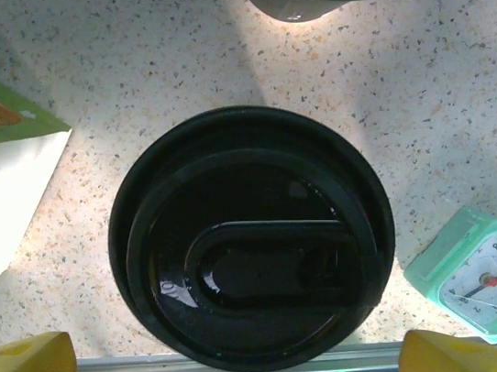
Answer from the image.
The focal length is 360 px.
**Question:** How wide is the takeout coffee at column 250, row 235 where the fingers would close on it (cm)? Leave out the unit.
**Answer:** 8.0

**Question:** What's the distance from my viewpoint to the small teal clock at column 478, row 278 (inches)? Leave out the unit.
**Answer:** 8.2

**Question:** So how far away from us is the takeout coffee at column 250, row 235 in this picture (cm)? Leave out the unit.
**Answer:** 9.4

